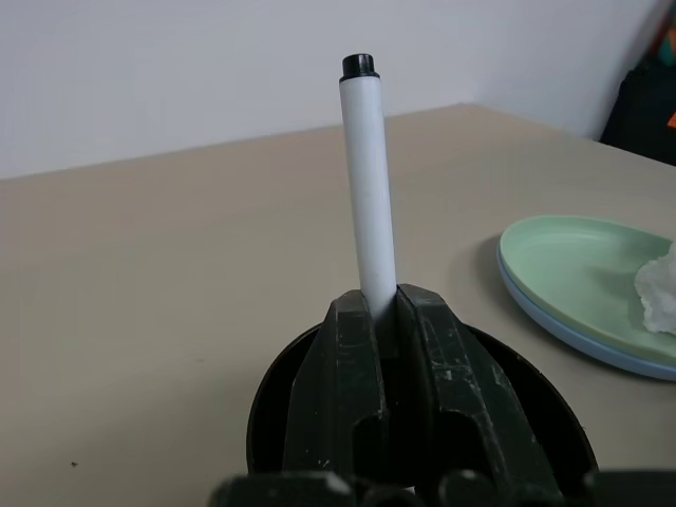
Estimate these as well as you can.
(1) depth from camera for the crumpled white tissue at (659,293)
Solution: 31.2 cm
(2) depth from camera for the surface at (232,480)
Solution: 5.0 cm
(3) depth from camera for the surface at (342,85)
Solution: 9.4 cm
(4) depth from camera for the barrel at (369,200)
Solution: 9.6 cm
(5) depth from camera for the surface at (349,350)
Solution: 6.9 cm
